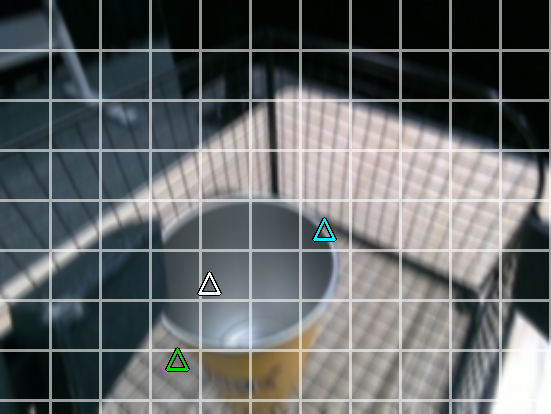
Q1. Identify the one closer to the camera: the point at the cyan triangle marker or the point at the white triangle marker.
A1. Weighing the point at the cyan triangle marker against the point at the white triangle marker for camera distance, the nearer is the point at the cyan triangle marker.

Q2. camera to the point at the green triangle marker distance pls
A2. The camera's distance to the point at the green triangle marker comes out to 0.264 metres.

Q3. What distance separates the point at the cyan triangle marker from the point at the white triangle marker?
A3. Taking depth into account, the point at the cyan triangle marker and the point at the white triangle marker are 0.089 metres apart.

